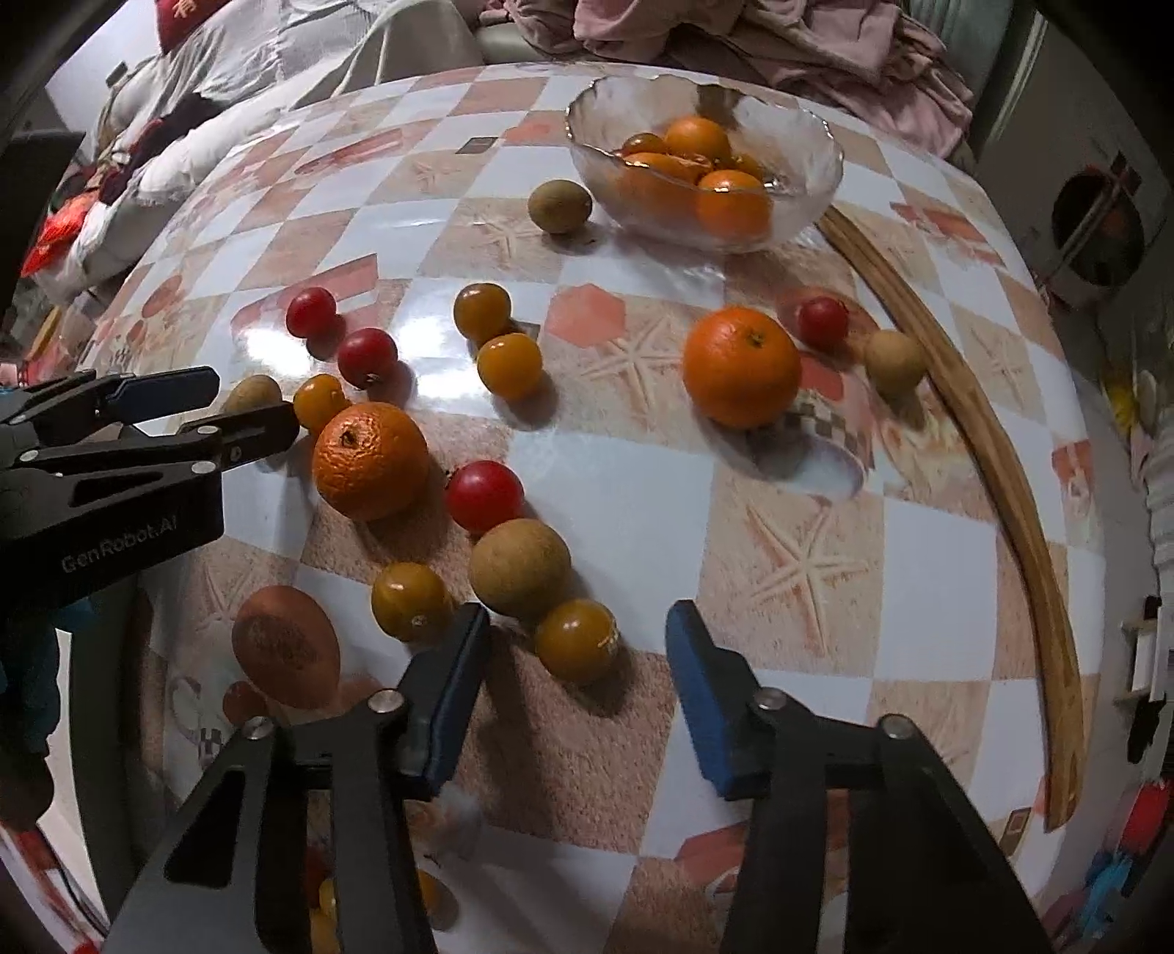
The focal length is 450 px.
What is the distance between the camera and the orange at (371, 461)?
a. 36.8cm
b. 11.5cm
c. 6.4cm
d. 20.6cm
b. 11.5cm
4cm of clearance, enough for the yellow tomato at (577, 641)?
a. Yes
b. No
a. Yes
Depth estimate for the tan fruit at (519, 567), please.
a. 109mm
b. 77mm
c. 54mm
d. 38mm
a. 109mm
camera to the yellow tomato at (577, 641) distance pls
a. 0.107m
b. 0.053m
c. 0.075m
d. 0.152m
a. 0.107m
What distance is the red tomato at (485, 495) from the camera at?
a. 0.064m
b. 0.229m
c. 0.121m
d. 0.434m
c. 0.121m
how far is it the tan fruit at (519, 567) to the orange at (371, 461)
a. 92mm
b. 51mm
b. 51mm
